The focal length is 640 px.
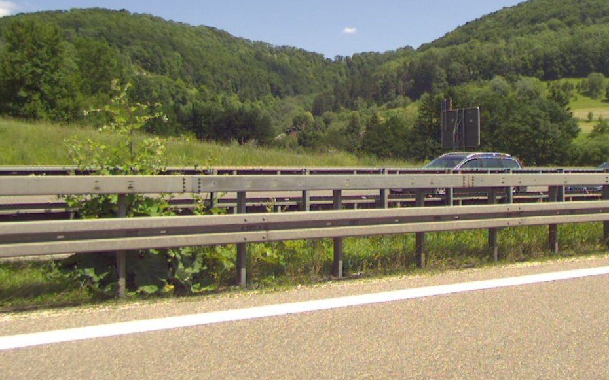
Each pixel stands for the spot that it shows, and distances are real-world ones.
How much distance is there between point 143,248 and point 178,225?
2.29ft

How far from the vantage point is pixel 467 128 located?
3463 cm

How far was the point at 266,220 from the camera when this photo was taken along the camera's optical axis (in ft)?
23.7

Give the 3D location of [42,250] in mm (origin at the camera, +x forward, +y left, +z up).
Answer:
(6056, 2418, -529)

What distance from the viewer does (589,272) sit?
7753mm

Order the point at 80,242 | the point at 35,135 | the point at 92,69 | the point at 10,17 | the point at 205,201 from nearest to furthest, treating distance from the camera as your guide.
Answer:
the point at 80,242 < the point at 205,201 < the point at 35,135 < the point at 10,17 < the point at 92,69

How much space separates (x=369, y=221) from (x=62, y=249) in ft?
11.6

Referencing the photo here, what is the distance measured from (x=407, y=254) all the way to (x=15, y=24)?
57220 mm

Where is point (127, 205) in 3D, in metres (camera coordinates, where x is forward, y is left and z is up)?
(7.53, 2.05, -0.16)

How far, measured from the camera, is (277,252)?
27.0ft

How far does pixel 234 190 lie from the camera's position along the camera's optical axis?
7.40m

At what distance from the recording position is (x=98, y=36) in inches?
2781

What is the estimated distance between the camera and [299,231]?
24.2 ft

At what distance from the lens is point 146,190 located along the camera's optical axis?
6.96 metres

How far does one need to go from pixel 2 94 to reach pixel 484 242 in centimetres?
5730

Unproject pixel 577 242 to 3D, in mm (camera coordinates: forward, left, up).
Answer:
(10266, -4343, -797)

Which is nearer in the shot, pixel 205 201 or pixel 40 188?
pixel 40 188

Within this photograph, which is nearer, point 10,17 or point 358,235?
point 358,235

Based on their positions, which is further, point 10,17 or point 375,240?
point 10,17

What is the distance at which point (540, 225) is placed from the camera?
10.2 metres

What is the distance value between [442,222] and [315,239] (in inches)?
65.8

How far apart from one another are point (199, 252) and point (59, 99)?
54728mm

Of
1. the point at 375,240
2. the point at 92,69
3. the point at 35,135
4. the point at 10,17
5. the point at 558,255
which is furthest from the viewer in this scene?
the point at 92,69
